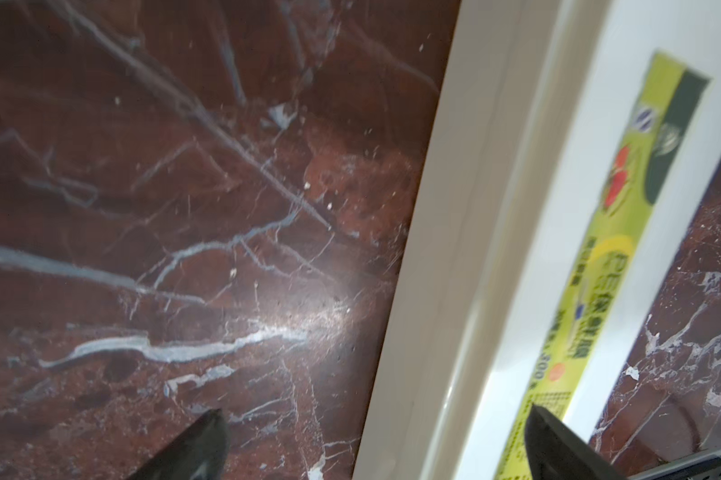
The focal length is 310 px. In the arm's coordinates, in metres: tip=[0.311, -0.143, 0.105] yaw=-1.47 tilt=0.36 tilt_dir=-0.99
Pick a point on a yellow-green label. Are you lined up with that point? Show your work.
Yellow-green label: pixel (673, 87)
Where the gripper would land: (324, 294)
Error right in the picture ~ 0.098 m
Error up in the picture ~ 0.093 m
Picture right, in the arm's axes = (cos(yaw), sin(yaw)) = (cos(-1.47), sin(-1.47)) = (0.101, -0.995)
Picture up, in the arm's axes = (-sin(yaw), cos(yaw)) = (0.995, 0.101)
Move = error right * picture right + error up * picture up = 0.098 * (0.101, -0.995) + 0.093 * (0.995, 0.101) = (0.102, -0.088) m
Goal = tip + move = (0.311, -0.143) + (0.102, -0.088) = (0.413, -0.231) m
Length of the move = sqrt(0.102**2 + (-0.088)**2) = 0.135 m
Lined up (within 0.02 m)? 0.135 >= 0.02, so no
